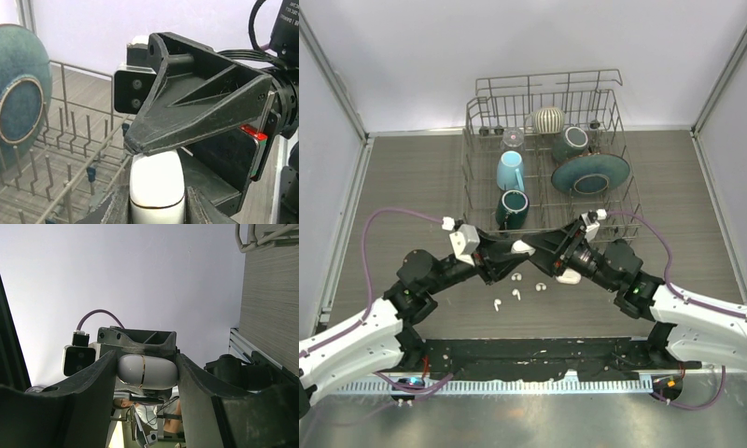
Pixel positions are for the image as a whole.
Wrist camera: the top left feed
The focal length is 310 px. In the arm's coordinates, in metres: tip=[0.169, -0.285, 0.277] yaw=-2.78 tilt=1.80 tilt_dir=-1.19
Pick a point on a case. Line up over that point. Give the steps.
Case: pixel (158, 207)
Spot straight below the gripper: (158, 194)
Gap right in the image ≈ -0.001 m
Gap up in the image ≈ -0.024 m
Image right, in the arm's axes = (cos(yaw), sin(yaw)) = (cos(-2.78), sin(-2.78)) = (-0.935, -0.354)
Image up, in the arm's axes = (-sin(yaw), cos(yaw)) = (0.354, -0.935)
Move = gap right × image right + gap up × image up = -0.001 × (-0.935, -0.354) + (-0.024) × (0.354, -0.935) = (-0.008, 0.023) m
New position = tip + move = (0.169, -0.285) + (-0.008, 0.023) = (0.161, -0.262) m
Distance to move = √((-0.008)² + 0.023²) = 0.024 m
Lined up already (within 0.02 m)? 0.024 ≥ 0.02, so no
